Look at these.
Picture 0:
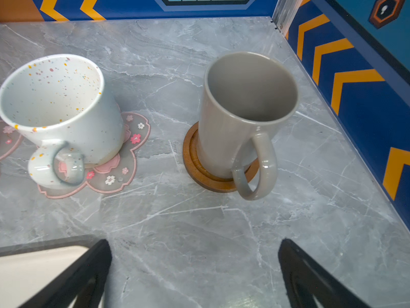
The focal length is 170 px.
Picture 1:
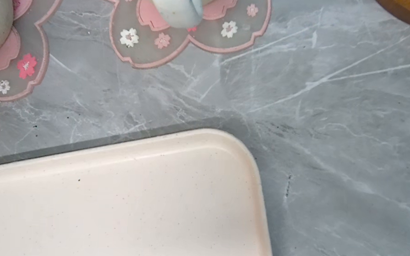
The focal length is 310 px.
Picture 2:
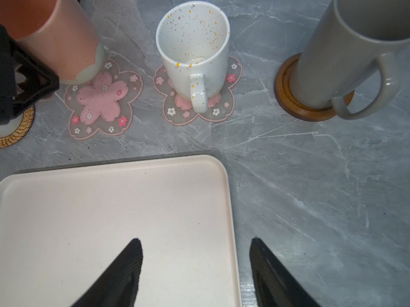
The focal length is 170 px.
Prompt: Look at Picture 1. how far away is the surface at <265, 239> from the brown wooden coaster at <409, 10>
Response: 159mm.

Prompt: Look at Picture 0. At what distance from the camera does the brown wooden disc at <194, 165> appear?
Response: 228mm.

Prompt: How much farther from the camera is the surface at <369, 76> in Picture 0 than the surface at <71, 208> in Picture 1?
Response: 97mm.

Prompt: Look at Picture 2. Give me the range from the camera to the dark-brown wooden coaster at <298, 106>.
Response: 263mm.

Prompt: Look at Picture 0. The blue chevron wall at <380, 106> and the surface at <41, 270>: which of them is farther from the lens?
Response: The blue chevron wall at <380, 106>.

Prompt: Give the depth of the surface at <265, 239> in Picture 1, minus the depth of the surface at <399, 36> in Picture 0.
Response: -95mm.

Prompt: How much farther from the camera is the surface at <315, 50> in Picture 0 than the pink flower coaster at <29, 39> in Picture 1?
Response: 149mm.

